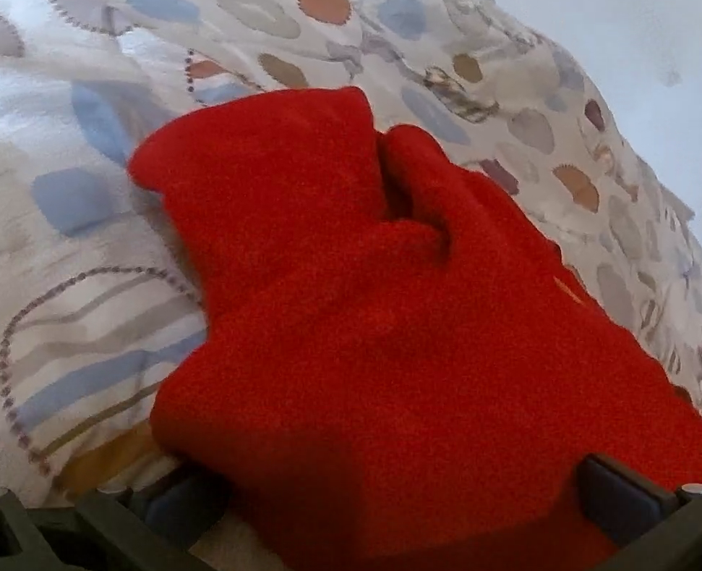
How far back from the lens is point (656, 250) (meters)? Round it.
Around 0.57m.
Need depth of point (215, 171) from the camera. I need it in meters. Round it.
Around 0.19m.
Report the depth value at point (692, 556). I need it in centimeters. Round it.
Around 7cm.
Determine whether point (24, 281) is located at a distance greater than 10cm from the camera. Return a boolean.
True
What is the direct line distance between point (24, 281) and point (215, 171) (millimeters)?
Around 78mm.
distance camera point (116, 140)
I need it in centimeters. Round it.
Around 20cm.
